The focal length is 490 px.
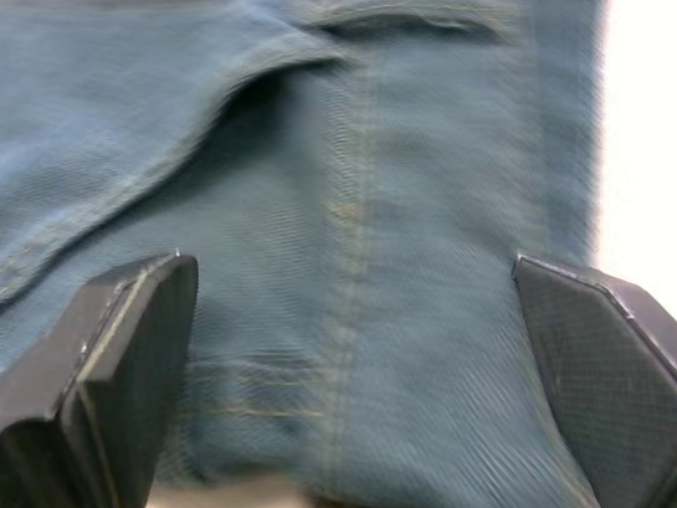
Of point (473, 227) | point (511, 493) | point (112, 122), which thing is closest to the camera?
point (511, 493)

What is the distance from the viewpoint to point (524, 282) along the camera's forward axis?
93 millimetres

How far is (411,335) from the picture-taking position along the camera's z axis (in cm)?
9.6

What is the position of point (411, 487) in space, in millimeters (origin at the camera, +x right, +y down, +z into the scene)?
(12, 39, 81)

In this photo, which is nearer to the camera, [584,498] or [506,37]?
[584,498]

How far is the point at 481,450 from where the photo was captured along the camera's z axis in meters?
0.083

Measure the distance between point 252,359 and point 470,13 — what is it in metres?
0.108

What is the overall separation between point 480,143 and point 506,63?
2.8 cm

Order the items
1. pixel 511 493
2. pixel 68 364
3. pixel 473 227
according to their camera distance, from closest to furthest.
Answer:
pixel 68 364 → pixel 511 493 → pixel 473 227

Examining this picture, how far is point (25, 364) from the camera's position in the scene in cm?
5.9

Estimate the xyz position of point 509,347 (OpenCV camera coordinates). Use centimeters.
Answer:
(3.2, 1.8, 9.3)

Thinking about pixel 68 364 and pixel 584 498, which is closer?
pixel 68 364

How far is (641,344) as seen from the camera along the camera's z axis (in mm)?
67

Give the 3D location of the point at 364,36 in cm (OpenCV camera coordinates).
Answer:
(0.7, -5.9, 13.2)

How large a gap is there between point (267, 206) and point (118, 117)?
2.32 inches

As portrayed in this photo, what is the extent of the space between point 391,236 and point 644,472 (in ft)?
0.199

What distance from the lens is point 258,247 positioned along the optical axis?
0.113 m

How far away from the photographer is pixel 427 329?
0.318ft

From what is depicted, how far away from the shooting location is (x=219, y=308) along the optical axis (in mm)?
104

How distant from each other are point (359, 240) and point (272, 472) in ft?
0.165

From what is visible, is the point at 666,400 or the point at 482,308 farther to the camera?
the point at 482,308

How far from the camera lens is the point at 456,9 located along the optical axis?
0.134 m

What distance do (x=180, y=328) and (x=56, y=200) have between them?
6.9 centimetres
